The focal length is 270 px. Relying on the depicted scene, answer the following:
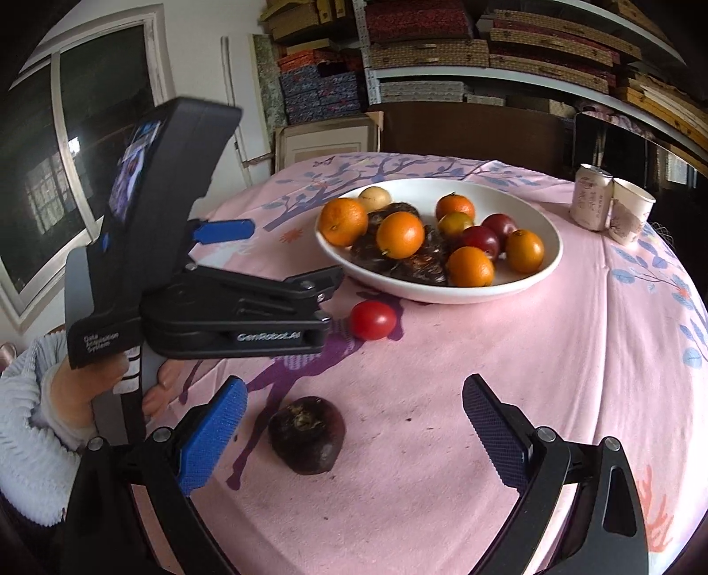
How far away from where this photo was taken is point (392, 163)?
539 millimetres

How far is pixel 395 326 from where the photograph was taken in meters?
0.204

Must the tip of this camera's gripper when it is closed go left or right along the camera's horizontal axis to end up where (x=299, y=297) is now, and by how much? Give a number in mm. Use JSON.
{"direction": "left", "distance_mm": 29}

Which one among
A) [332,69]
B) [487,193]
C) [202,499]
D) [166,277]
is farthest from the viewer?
[332,69]

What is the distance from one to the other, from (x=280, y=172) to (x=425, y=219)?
1.473ft

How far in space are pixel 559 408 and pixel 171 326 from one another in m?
0.209

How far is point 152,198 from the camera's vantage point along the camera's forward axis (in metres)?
0.068

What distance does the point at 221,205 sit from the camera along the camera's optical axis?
1.529 feet

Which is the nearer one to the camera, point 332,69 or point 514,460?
point 514,460

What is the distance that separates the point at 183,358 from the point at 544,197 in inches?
20.40

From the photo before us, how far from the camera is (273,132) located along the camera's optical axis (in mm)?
1348

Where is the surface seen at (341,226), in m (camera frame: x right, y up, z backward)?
(-0.013, 0.067, -0.236)

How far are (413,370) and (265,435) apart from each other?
0.338 feet

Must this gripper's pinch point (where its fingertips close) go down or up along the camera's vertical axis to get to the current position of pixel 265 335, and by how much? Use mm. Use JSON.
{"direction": "up", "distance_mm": 22}

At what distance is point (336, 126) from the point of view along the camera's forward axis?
114.9cm

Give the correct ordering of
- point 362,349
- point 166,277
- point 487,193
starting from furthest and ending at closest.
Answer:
point 487,193
point 362,349
point 166,277

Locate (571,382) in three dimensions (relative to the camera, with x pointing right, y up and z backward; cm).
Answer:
(14.6, -5.5, -13.6)

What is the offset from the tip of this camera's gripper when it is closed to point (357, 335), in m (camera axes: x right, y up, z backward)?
(0.000, 0.013, -0.059)

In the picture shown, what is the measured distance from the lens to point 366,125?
107.9cm

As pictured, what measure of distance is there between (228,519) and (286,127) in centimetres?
167.5

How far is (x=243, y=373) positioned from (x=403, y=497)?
0.455 feet

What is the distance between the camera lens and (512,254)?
0.203 meters

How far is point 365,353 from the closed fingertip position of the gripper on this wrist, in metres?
0.059

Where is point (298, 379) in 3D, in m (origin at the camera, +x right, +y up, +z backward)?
(-0.039, -0.053, -0.178)

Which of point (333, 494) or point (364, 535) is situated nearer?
point (364, 535)

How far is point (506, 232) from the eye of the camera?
21.9cm
